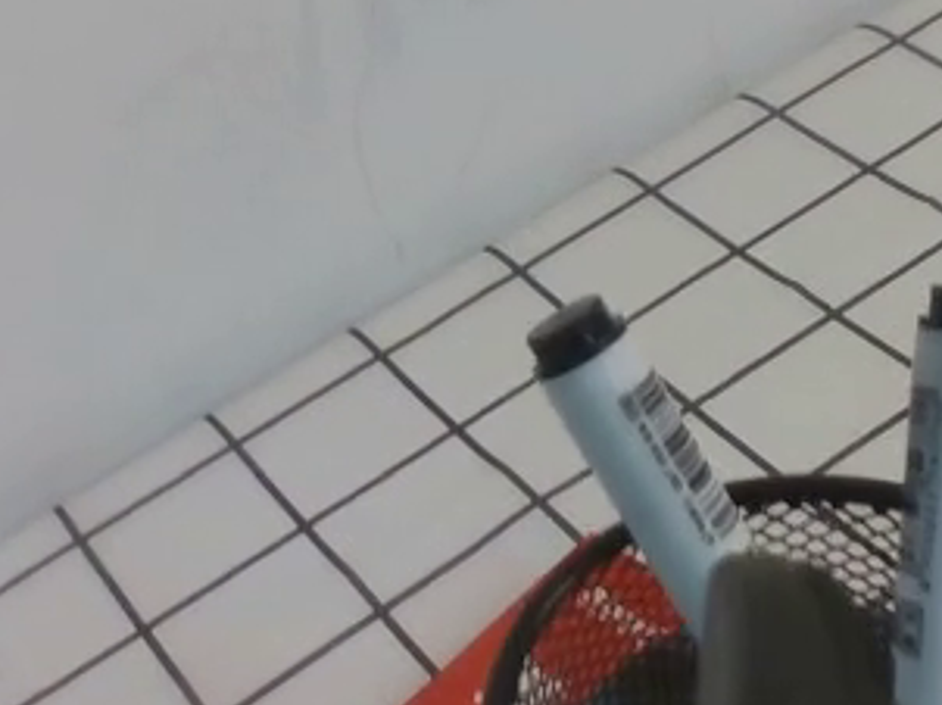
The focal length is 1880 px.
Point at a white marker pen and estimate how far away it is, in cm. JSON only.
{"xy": [622, 416], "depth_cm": 24.0}
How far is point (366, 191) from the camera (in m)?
0.505
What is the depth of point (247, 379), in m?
0.511
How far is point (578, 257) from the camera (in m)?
0.531
